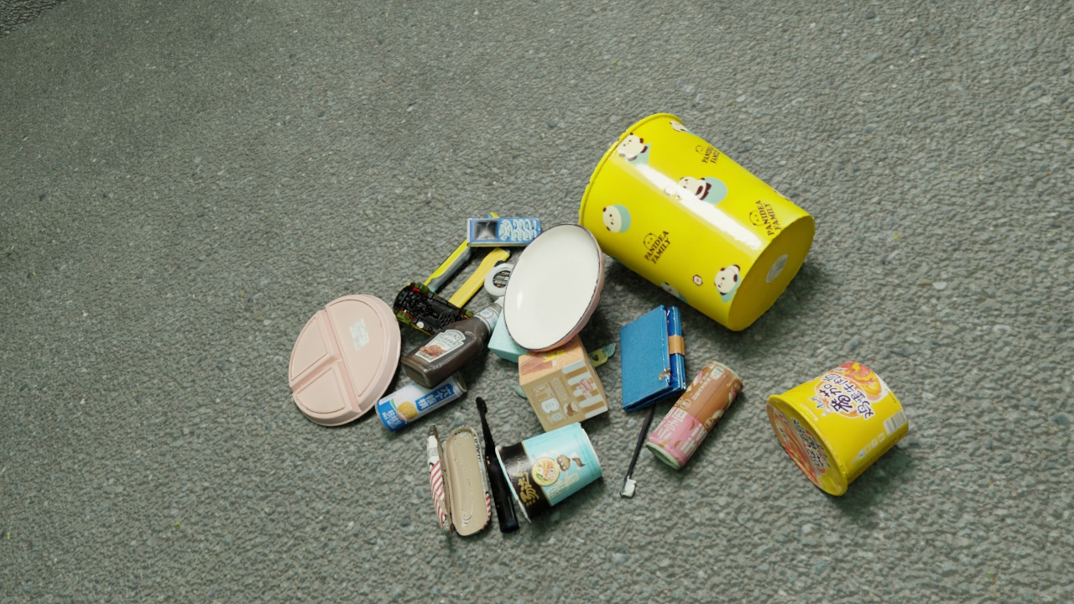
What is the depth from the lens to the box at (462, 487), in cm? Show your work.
Opposite edges: (452, 429), (466, 536)
Actual size parallel to the image plane ~ 15.3 cm
Size in pixels = sqrt((466 - 452)**2 + (536 - 429)**2) = 108 px
Focal length ~ 770 px
Depth = focal length * actual size / size in pixels = 770 * 15.3 / 108 = 109.1 cm
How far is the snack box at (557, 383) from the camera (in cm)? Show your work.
Opposite edges: (548, 350), (578, 422)
Actual size parallel to the image plane ~ 10.9 cm
Size in pixels = sqrt((578 - 548)**2 + (422 - 350)**2) = 78 px
Depth = focal length * actual size / size in pixels = 770 * 10.9 / 78 = 107.6 cm
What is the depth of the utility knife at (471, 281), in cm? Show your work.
Opposite edges: (500, 247), (449, 302)
Actual size parallel to the image plane ~ 12.4 cm
Size in pixels = sqrt((500 - 449)**2 + (302 - 247)**2) = 75 px
Depth = focal length * actual size / size in pixels = 770 * 12.4 / 75 = 127.3 cm
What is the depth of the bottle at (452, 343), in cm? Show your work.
Opposite edges: (403, 370), (503, 299)
Actual size parallel to the image plane ~ 18.7 cm
Size in pixels = sqrt((503 - 403)**2 + (370 - 299)**2) = 123 px
Depth = focal length * actual size / size in pixels = 770 * 18.7 / 123 = 117.1 cm
